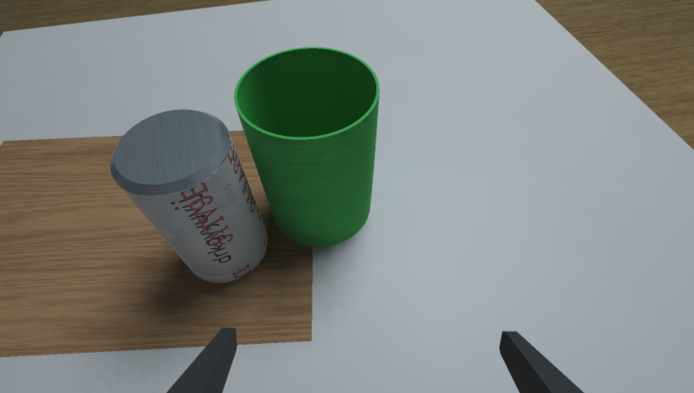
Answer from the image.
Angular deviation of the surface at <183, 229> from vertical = 0°
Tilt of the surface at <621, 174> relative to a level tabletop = 0°
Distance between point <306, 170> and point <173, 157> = 74 millimeters
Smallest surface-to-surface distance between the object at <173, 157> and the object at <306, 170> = 9 millimeters
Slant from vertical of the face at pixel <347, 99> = 0°
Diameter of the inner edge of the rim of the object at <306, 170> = 86 millimeters
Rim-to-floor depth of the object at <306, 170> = 123 millimeters
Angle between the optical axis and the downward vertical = 36°
